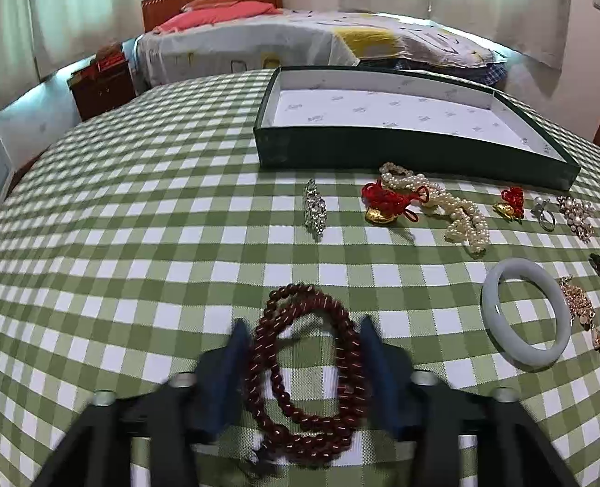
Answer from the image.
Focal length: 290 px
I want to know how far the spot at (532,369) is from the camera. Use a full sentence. The camera sees the spot at (532,369) at a depth of 100 mm.
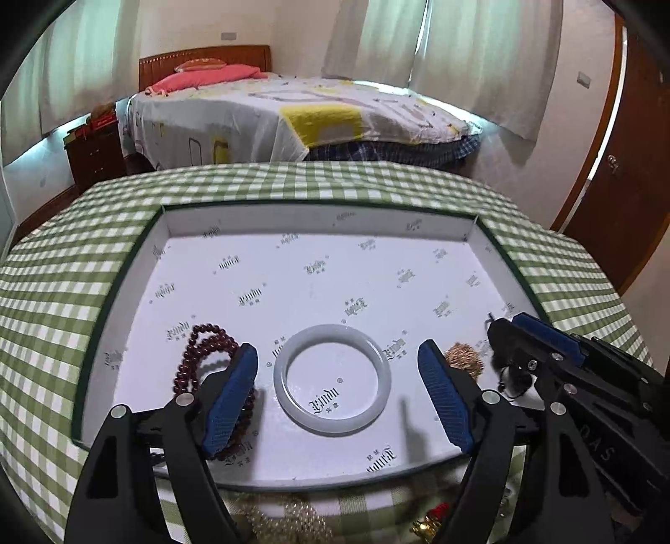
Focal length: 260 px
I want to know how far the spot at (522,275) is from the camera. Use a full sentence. The camera sees the spot at (522,275) at a depth of 194 mm.
